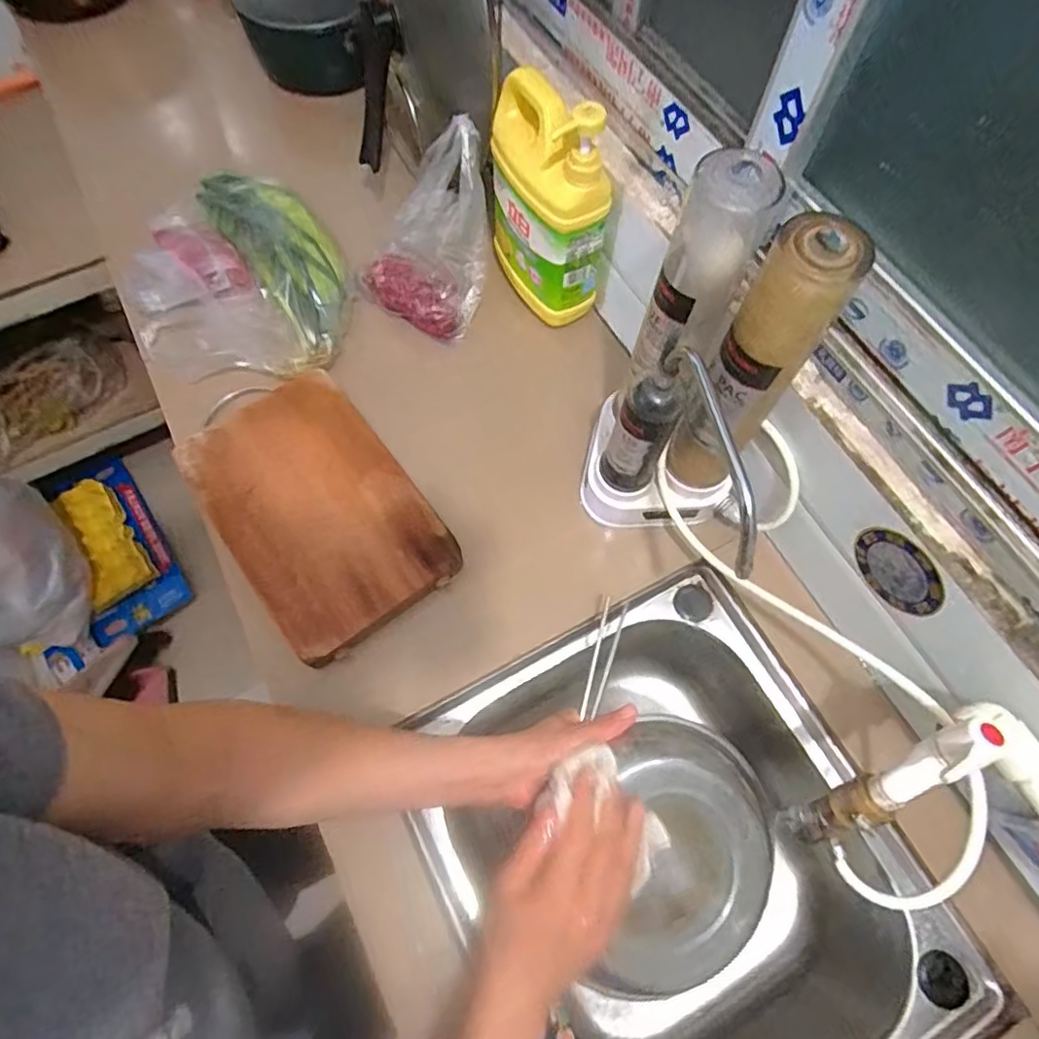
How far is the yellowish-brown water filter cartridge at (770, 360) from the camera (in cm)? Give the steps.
Edges: (846, 219), (676, 481)
True size ≈ 23.8 cm
Apparent size = √((846 − 676)² + (481 − 219)²) = 312 px
Focal length ≈ 600 px
Distance from the camera = focal length × true size / apparent size = 600 × 23.8 / 312 = 45.8 cm
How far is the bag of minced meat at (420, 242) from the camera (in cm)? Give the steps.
Edges: (476, 129), (383, 309)
True size ≈ 22.0 cm
Apparent size = √((476 − 383)² + (309 − 129)²) = 203 px
Distance from the camera = focal length × true size / apparent size = 600 × 22.0 / 203 = 65.0 cm
